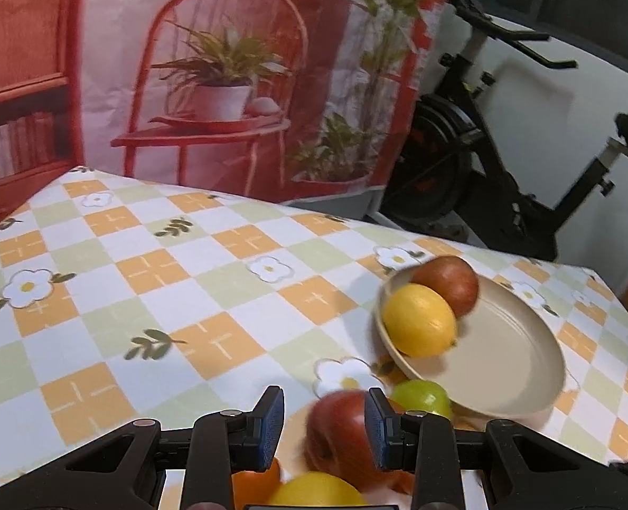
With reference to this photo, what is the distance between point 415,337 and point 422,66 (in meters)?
1.163

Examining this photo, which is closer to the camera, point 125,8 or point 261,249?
point 261,249

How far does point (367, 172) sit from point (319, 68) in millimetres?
442

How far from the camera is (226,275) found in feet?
1.195

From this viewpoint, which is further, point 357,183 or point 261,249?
point 357,183

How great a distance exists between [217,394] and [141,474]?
0.196m

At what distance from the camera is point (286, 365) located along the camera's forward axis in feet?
0.953

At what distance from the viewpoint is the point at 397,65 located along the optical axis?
111.0cm

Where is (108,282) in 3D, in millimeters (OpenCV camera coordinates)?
(-186, 20, 322)

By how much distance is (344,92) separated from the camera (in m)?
1.051

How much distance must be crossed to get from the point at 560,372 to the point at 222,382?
0.971ft

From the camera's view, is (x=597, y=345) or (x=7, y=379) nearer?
(x=7, y=379)

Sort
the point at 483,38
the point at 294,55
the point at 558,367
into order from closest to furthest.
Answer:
the point at 558,367 < the point at 294,55 < the point at 483,38

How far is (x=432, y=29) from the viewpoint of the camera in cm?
110.0

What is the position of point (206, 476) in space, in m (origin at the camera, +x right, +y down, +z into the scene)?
(-0.022, 0.044, 0.068)

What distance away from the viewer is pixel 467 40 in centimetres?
117.0

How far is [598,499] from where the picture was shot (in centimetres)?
4.8

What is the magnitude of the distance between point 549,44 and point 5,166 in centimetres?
168.0

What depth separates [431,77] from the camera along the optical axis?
51.98 inches

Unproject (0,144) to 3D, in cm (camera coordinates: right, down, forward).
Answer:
(-55.7, -22.0, 52.2)

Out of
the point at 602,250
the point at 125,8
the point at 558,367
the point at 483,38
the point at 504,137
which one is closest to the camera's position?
the point at 558,367

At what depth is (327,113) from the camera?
105.9 cm

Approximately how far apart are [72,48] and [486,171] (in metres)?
1.220
